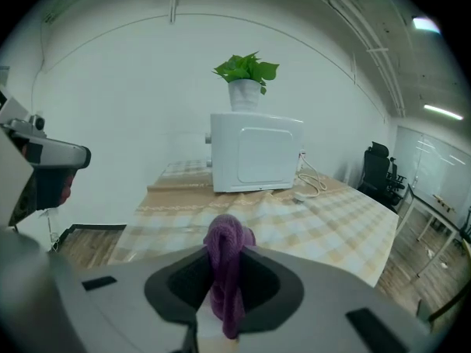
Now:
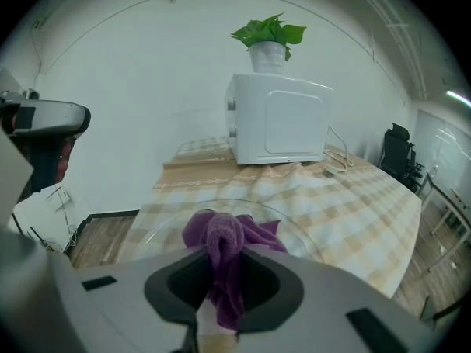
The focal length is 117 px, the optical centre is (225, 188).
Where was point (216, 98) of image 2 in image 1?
[203, 122]
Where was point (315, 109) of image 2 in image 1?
[285, 142]
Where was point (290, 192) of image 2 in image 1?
[255, 221]
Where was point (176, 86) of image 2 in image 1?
[166, 108]
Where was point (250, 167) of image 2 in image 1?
[225, 195]
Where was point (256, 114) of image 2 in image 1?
[230, 149]
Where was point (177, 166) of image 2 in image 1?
[160, 189]
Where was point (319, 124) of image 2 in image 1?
[289, 155]
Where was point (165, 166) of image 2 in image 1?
[148, 189]
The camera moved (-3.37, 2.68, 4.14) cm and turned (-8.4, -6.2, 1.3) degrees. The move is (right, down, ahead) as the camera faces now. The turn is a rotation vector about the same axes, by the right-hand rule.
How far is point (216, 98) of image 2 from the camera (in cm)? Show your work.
Match in image 1: (203, 122)
Lens distortion: too large to triangulate
Estimated depth ≈ 78.7 cm
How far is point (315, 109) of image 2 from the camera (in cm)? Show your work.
Match in image 1: (285, 142)
Lens distortion: too large to triangulate
Estimated depth ≈ 24.4 cm
